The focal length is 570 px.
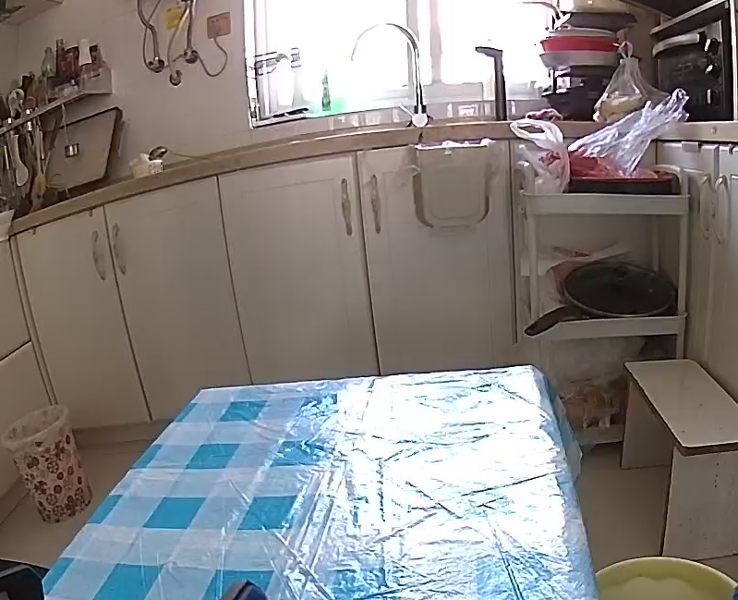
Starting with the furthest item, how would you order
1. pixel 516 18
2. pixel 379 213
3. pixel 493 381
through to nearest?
pixel 516 18
pixel 379 213
pixel 493 381

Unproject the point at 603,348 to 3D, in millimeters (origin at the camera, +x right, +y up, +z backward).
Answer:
(526, -101, -1202)

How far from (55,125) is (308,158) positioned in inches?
45.73

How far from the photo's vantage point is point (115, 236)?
148.8 cm

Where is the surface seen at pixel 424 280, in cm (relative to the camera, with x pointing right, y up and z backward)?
(13.6, 4.8, -141.2)

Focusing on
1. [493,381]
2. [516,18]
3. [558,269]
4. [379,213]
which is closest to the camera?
[493,381]

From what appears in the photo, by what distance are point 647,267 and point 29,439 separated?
1.61 metres

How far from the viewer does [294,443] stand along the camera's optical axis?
62.5 cm

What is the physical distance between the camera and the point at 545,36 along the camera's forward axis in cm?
147.8

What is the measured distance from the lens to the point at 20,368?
150.5 cm

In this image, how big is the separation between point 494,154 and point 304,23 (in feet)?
3.56

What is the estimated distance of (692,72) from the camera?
129.3 cm

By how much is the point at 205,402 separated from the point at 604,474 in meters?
0.86

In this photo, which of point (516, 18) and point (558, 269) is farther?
point (516, 18)

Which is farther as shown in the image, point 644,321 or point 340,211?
point 340,211

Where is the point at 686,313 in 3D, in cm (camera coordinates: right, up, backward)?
(69.7, -0.8, -112.5)

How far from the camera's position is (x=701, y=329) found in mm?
1055

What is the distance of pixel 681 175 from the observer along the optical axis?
1.07 m

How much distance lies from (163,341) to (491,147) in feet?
3.32

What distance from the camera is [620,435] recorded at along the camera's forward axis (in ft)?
3.87

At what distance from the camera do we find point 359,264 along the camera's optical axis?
56.23 inches

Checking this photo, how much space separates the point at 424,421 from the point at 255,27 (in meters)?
1.75

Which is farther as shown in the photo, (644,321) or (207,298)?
(207,298)
